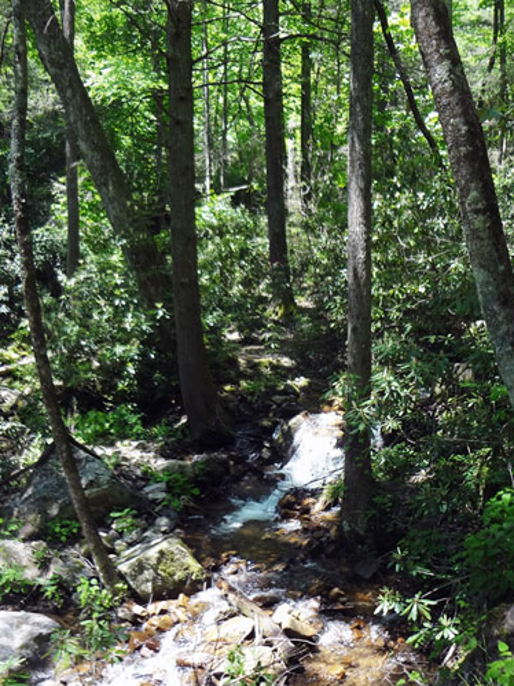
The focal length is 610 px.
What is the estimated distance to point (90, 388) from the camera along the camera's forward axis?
10.1 m

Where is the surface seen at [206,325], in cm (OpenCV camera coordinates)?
(-87, -30, 1088)

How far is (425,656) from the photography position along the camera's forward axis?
500cm

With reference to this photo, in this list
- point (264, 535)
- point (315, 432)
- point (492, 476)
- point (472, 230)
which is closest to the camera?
point (472, 230)

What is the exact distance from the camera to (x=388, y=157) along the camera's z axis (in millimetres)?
8662

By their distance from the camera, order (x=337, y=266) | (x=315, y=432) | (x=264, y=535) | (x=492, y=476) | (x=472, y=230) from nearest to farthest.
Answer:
(x=472, y=230) < (x=492, y=476) < (x=264, y=535) < (x=315, y=432) < (x=337, y=266)

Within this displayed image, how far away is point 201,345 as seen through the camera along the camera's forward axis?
9.68 metres

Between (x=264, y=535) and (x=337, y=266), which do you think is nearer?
(x=264, y=535)

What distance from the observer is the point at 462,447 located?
5.88m

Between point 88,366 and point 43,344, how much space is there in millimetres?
4608

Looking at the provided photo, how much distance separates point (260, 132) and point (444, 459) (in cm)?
1348

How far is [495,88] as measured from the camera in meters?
5.01

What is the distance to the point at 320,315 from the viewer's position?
1196 cm

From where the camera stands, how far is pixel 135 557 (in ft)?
21.1

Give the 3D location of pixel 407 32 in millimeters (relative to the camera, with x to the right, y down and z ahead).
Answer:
(2896, -5933, 12006)

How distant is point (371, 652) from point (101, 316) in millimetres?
7075

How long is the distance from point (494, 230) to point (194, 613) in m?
4.43

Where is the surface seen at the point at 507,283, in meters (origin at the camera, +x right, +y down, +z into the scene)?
(1.72, -0.40, 4.15)

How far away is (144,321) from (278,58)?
5.99 metres

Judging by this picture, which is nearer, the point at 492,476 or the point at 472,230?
the point at 472,230

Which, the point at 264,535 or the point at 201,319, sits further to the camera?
the point at 201,319

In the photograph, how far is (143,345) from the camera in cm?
1044

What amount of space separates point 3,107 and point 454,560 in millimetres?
13838
